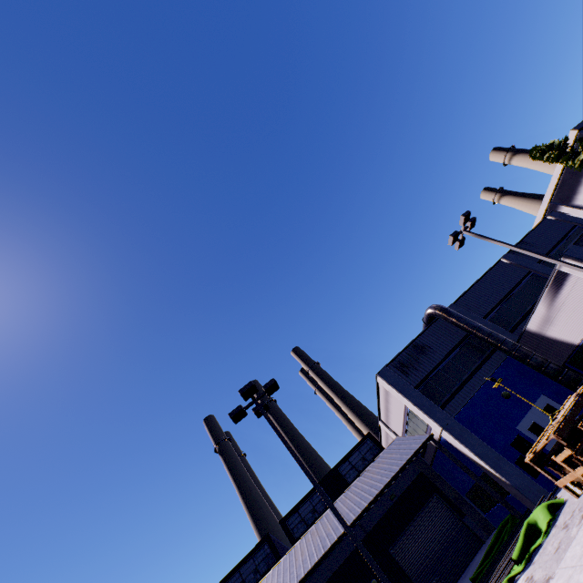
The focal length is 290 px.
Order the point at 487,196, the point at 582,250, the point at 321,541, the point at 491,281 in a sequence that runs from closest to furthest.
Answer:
the point at 582,250 → the point at 321,541 → the point at 491,281 → the point at 487,196

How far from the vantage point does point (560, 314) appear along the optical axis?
53.7 feet

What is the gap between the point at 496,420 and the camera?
17172 millimetres

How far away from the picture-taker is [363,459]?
86.9 ft

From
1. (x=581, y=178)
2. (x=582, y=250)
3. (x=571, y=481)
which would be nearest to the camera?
(x=571, y=481)

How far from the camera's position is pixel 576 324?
15992mm

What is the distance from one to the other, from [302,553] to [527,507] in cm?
1295

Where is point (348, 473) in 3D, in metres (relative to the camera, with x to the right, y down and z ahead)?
(5.08, 16.22, 26.02)

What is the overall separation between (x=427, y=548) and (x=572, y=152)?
34779 millimetres

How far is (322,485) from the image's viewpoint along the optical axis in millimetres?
25641

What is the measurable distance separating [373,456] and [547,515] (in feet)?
53.7

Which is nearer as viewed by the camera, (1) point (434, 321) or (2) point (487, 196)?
(1) point (434, 321)

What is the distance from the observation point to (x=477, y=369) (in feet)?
64.0

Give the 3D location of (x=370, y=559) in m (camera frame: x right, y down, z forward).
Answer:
(2.27, 7.74, 8.41)

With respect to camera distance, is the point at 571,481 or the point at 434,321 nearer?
the point at 571,481

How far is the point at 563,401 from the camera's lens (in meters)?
17.1

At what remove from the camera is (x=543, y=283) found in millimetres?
23219

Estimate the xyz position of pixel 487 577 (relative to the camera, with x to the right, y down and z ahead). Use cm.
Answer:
(905, 1316, 1344)

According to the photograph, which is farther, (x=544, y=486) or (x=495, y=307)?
(x=495, y=307)

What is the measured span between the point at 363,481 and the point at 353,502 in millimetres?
2414

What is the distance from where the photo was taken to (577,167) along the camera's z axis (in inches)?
1033

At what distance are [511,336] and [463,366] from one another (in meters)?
4.14

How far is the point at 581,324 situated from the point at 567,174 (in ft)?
129
